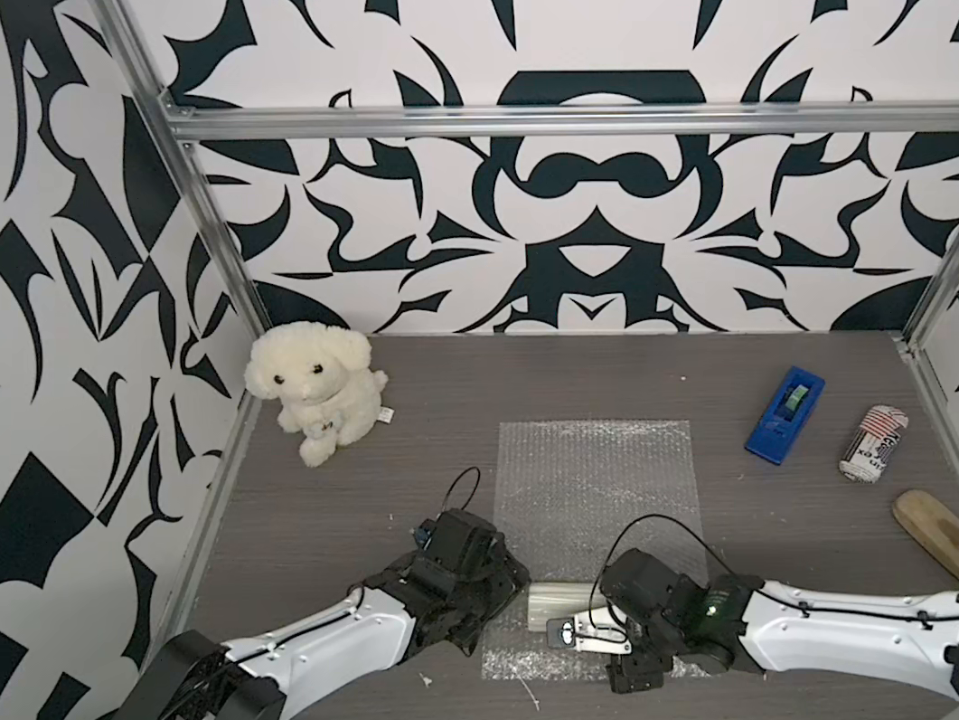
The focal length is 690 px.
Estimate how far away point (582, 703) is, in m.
0.840
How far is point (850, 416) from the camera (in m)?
1.103
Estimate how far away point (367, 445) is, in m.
1.082
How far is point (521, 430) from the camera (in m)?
1.092
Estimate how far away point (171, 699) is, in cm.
44.3
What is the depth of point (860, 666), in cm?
52.8
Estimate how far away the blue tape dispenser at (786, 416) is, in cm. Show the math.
True size ≈ 15.5 cm
Edges: (761, 458), (811, 374)
Apparent size = √((811 - 761)² + (458 - 374)²) = 98 px
Distance = focal length × true size / apparent size = 690 × 15.5 / 98 = 109.1 cm
